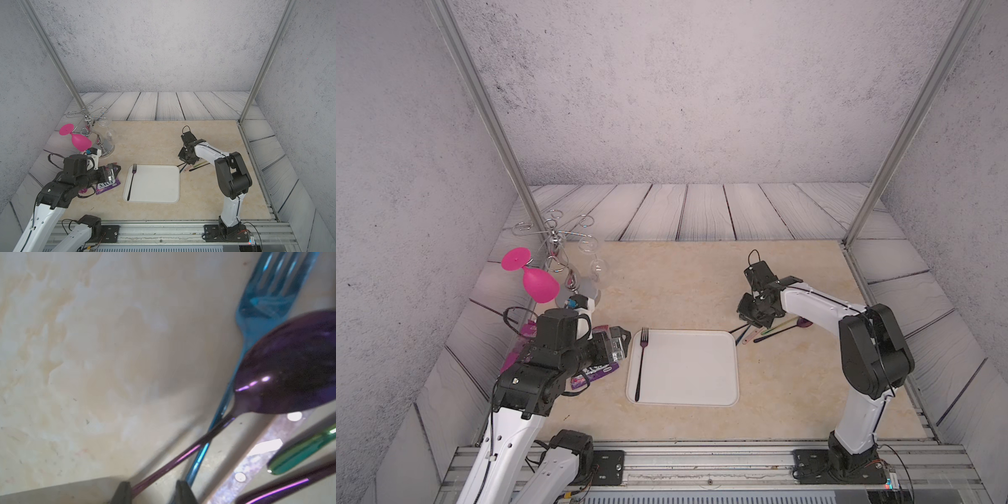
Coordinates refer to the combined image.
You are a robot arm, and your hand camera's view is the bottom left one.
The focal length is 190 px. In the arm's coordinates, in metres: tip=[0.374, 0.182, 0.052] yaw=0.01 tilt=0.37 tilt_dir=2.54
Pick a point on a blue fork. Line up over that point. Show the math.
Blue fork: pixel (269, 294)
Going straight down, the gripper lands at: (180, 439)
Offset right in the image ≈ 0.041 m
Offset up in the image ≈ 0.085 m
Image right, in the arm's axes = (cos(yaw), sin(yaw)) = (cos(0.01), sin(0.01)) = (1.000, 0.010)
Image up, in the arm's axes = (-sin(yaw), cos(yaw)) = (-0.010, 1.000)
Move = offset right × image right + offset up × image up = 0.041 × (1.000, 0.010) + 0.085 × (-0.010, 1.000) = (0.040, 0.085) m
New position = tip + move = (0.374, 0.182) + (0.040, 0.085) = (0.414, 0.267) m
Length of the move = √(0.040² + 0.085²) = 0.094 m
Lined up already (within 0.02 m)? 0.094 ≥ 0.02, so no
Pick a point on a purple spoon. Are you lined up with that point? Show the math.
Purple spoon: pixel (309, 364)
Going straight down, the gripper lands at: (180, 439)
Offset right in the image ≈ 0.055 m
Offset up in the image ≈ 0.056 m
Image right, in the arm's axes = (cos(yaw), sin(yaw)) = (cos(0.01), sin(0.01)) = (1.000, 0.010)
Image up, in the arm's axes = (-sin(yaw), cos(yaw)) = (-0.010, 1.000)
Move = offset right × image right + offset up × image up = 0.055 × (1.000, 0.010) + 0.056 × (-0.010, 1.000) = (0.054, 0.057) m
New position = tip + move = (0.374, 0.182) + (0.054, 0.057) = (0.428, 0.239) m
Length of the move = √(0.054² + 0.057²) = 0.079 m
Lined up (within 0.02 m)? 0.079 ≥ 0.02, so no
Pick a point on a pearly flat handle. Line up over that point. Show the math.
Pearly flat handle: pixel (249, 461)
Going straight down, the gripper lands at: (180, 439)
Offset right in the image ≈ 0.043 m
Offset up in the image ≈ -0.006 m
Image right, in the arm's axes = (cos(yaw), sin(yaw)) = (cos(0.01), sin(0.01)) = (1.000, 0.010)
Image up, in the arm's axes = (-sin(yaw), cos(yaw)) = (-0.010, 1.000)
Move = offset right × image right + offset up × image up = 0.043 × (1.000, 0.010) + (-0.006) × (-0.010, 1.000) = (0.043, -0.006) m
New position = tip + move = (0.374, 0.182) + (0.043, -0.006) = (0.417, 0.176) m
Length of the move = √(0.043² + (-0.006)²) = 0.043 m
Lined up already (within 0.02 m)? 0.043 ≥ 0.02, so no
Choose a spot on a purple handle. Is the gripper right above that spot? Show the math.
Purple handle: pixel (328, 469)
Going straight down, the gripper lands at: (180, 439)
Offset right in the image ≈ 0.083 m
Offset up in the image ≈ -0.002 m
Image right, in the arm's axes = (cos(yaw), sin(yaw)) = (cos(0.01), sin(0.01)) = (1.000, 0.010)
Image up, in the arm's axes = (-sin(yaw), cos(yaw)) = (-0.010, 1.000)
Move = offset right × image right + offset up × image up = 0.083 × (1.000, 0.010) + (-0.002) × (-0.010, 1.000) = (0.083, -0.001) m
New position = tip + move = (0.374, 0.182) + (0.083, -0.001) = (0.457, 0.181) m
Length of the move = √(0.083² + (-0.001)²) = 0.083 m
Lined up (within 0.02 m)? 0.083 ≥ 0.02, so no
